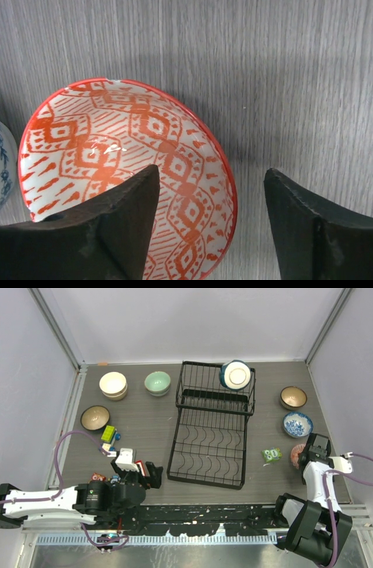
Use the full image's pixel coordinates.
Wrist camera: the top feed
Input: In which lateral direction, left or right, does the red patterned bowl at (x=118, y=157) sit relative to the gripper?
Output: Left
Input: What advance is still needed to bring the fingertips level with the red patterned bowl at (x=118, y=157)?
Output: ~1.4 centimeters
